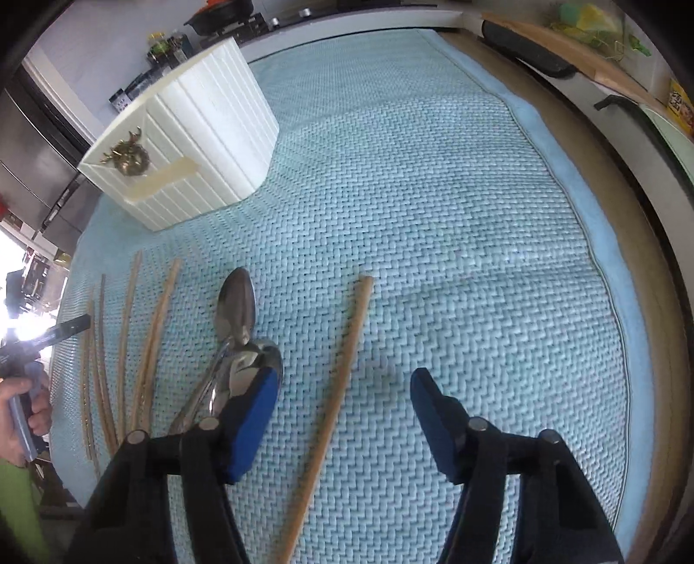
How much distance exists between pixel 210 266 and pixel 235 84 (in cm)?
15.0

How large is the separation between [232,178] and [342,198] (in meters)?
0.091

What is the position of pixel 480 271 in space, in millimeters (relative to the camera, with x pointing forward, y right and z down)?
(140, 80, -17)

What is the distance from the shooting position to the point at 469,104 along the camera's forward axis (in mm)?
195

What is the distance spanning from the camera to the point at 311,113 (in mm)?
244

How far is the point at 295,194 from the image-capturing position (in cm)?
19.4

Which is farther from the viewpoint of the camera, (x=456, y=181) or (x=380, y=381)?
(x=456, y=181)

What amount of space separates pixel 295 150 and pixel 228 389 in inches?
8.34

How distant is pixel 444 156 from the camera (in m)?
0.177

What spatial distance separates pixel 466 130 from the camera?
0.602ft

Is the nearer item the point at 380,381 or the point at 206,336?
the point at 380,381

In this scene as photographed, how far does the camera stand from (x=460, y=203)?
15.9 centimetres

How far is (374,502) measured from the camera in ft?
0.356

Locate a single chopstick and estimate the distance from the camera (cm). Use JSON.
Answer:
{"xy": [343, 373], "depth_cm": 13.7}

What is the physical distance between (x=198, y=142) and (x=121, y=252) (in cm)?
21.3

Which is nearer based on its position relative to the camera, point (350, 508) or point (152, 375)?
point (350, 508)

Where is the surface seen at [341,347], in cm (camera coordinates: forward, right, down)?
(14.4, -0.1, 2.6)

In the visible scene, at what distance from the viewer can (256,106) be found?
0.182m
